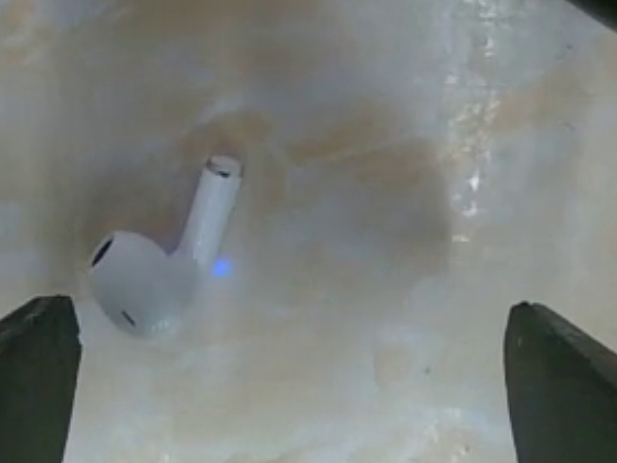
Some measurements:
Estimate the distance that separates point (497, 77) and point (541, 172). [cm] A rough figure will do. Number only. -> 2
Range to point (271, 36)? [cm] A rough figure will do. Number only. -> 14
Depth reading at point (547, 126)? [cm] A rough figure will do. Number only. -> 16
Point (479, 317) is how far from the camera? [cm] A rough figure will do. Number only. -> 17
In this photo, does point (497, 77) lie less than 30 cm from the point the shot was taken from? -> yes
